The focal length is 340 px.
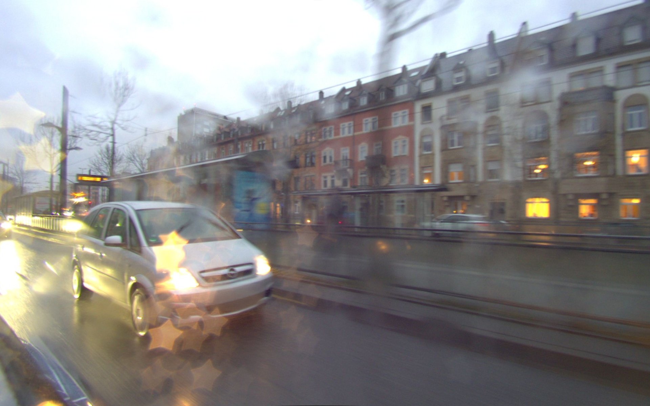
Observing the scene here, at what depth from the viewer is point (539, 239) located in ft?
46.8

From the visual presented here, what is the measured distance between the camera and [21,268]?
350 inches

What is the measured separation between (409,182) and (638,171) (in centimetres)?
2124

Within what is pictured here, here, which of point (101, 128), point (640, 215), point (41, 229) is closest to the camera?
point (101, 128)

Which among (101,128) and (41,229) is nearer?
(101,128)

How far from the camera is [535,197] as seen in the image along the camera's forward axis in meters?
31.7

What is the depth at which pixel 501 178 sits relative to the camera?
3861cm

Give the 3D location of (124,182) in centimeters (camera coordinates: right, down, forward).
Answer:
(-760, -72, 1317)

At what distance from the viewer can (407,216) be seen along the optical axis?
39.9 metres

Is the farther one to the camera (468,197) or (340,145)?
(340,145)

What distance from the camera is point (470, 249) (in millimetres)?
13166

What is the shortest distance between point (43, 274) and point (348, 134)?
41.5 metres

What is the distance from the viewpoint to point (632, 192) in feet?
88.8

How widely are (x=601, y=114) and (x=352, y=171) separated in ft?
84.8

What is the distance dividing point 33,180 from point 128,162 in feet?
31.4

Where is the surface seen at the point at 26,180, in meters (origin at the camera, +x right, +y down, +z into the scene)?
(-27.98, -2.01, 32.26)

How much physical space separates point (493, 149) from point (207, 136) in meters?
27.4

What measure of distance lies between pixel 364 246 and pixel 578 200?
32220mm

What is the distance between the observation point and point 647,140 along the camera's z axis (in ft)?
87.3

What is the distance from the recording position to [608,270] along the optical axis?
340 centimetres

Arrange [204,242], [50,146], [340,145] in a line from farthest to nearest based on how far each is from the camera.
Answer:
[340,145] → [50,146] → [204,242]

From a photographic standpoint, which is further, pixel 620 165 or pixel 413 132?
pixel 413 132

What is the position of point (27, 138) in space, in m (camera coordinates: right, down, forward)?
(-20.07, -4.23, 23.15)
